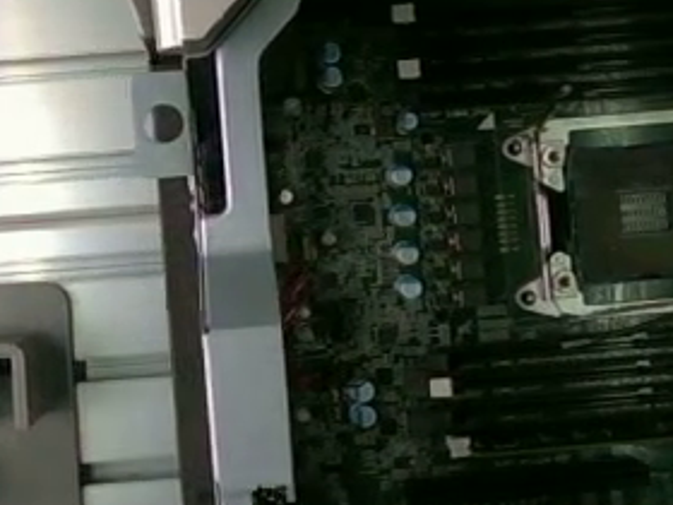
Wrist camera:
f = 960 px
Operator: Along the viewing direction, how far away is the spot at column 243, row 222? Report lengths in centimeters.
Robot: Around 21.7 cm.
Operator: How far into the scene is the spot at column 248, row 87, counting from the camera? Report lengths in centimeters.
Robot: That's 21.8 cm.
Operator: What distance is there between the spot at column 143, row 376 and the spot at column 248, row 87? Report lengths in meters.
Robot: roughly 0.179 m
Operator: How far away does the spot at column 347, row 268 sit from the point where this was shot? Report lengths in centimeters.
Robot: That's 35.6 cm.
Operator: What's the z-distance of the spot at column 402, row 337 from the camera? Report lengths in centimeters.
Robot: Looks like 35.9 cm.
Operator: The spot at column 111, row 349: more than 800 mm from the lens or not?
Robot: no
